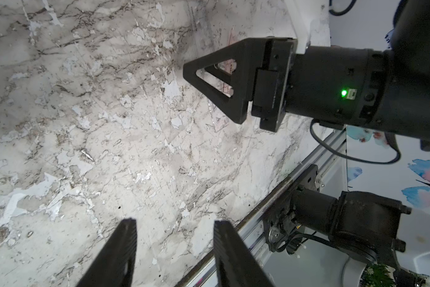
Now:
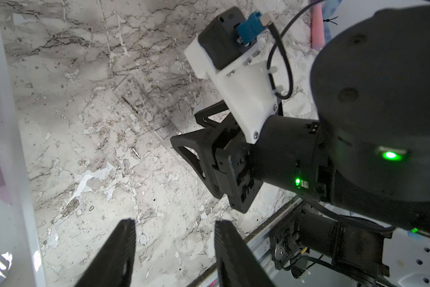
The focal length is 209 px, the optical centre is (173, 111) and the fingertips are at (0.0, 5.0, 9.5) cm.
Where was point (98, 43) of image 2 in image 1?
[7, 9]
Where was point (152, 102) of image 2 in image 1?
[104, 87]
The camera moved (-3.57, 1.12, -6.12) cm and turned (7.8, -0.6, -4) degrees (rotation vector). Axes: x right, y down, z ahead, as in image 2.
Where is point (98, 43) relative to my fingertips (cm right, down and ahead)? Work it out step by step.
Same point in image 1: (7, 9)
Lens distortion: small
Without the rotation = (7, 9) rotated by (-7.8, 0.6, 4) degrees = (26, 33)
Parallax in x = 26 - 98 = -72 px
Pixels from centre = 26 - 173 = -147 px
Depth = (focal length * move right - pixels from centre * move ahead) / parallax = (209 * (-3.57) - (-147) * (-6.12)) / (-72) = (-746.13 - 899.64) / (-72) = -1645.77 / (-72) = 22.9 cm
Right of the camera ~ -8.3 cm
Down from the camera ~ -7.0 cm
Offset = (right, down, depth) - fingertips = (-8.3, -7.0, 22.9) - (0.0, 5.0, 9.5) = (-8.3, -12.0, 13.4) cm
Between the fingers? no
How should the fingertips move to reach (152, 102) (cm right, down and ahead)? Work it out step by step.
Same point in image 1: (104, 87)
Lens distortion: small
Without the rotation = (104, 87) rotated by (-7.8, 0.6, 4) degrees = (108, 111)
Parallax in x = 108 - 152 = -44 px
Pixels from centre = 108 - 173 = -65 px
Depth = (focal length * move right - pixels from centre * move ahead) / parallax = (209 * (-3.57) - (-65) * (-6.12)) / (-44) = (-746.13 - 397.8) / (-44) = -1143.93 / (-44) = 26.0 cm
Right of the camera ~ -2.7 cm
Down from the camera ~ -1.0 cm
Offset = (right, down, depth) - fingertips = (-2.7, -1.0, 26.0) - (0.0, 5.0, 9.5) = (-2.7, -6.0, 16.5) cm
Between the fingers? no
